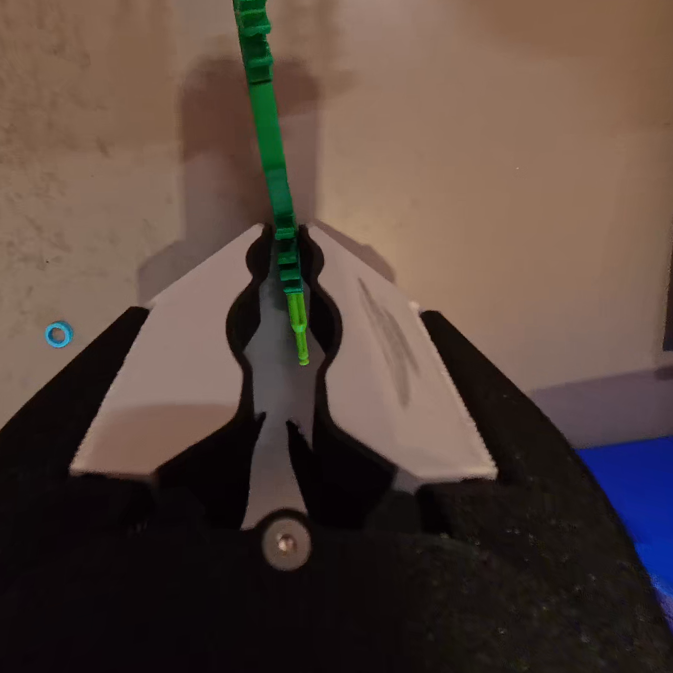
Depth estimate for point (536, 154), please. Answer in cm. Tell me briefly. The depth of point (536, 154) is 15.1 cm.
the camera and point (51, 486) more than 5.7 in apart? no
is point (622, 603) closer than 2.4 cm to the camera no
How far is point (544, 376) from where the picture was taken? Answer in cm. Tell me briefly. Point (544, 376) has a depth from the camera of 17.8 cm.
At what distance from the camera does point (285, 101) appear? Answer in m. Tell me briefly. The z-distance from the camera to point (285, 101) is 0.136 m.
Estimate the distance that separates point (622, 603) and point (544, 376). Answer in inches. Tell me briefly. The distance of point (622, 603) from point (544, 376) is about 5.0 in.
